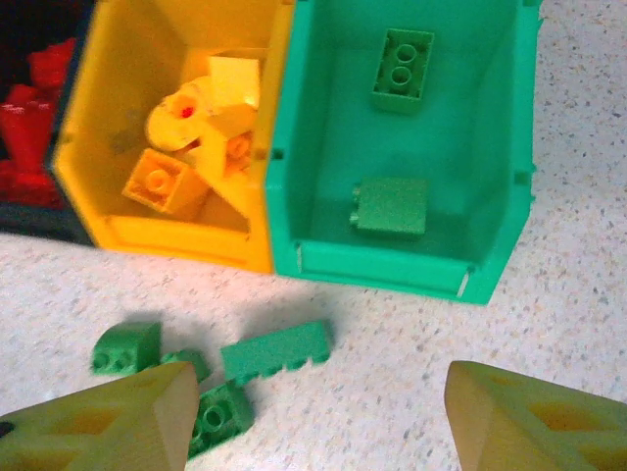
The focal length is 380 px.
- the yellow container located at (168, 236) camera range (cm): 23
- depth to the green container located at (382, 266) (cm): 21
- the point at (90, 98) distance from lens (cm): 22
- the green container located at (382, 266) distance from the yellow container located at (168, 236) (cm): 13
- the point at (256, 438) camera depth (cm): 25
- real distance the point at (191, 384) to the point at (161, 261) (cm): 21
